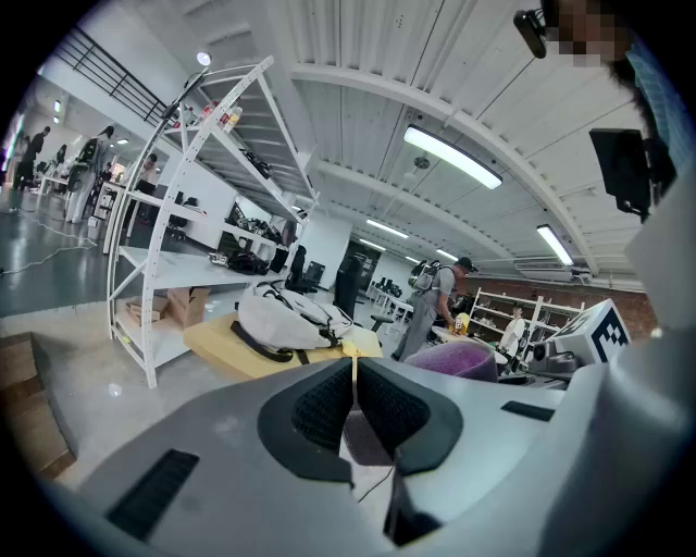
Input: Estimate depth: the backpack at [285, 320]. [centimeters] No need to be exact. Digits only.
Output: 46
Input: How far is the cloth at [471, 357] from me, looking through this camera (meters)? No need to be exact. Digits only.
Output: 0.13
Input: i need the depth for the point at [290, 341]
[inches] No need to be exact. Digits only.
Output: 18
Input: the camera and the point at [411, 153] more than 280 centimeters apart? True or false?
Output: false
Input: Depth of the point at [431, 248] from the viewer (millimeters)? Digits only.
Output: 4944
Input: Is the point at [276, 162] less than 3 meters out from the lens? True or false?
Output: true
